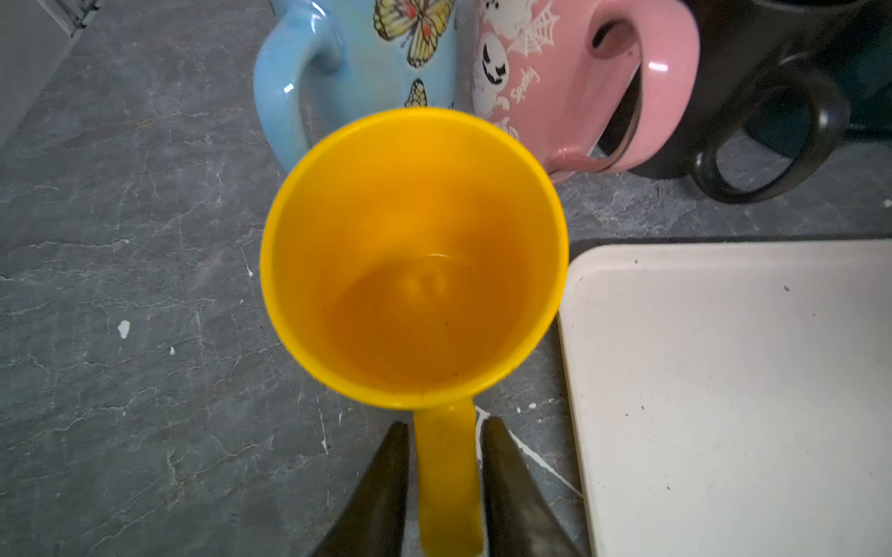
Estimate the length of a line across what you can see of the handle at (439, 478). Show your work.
Physical span ≈ 1.5 cm
Edges: (418, 480), (478, 477)
Span in the image = √((478 − 418)² + (480 − 477)²) = 60 px
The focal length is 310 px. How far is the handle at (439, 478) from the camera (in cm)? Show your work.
Depth = focal length × physical span / span in the image = 310 × 1.5 / 60 = 7.8 cm
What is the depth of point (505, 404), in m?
0.156
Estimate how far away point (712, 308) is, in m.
0.171
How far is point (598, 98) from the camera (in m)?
0.144
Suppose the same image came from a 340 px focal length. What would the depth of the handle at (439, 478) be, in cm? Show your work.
Depth = focal length × physical span / span in the image = 340 × 1.5 / 60 = 8.5 cm
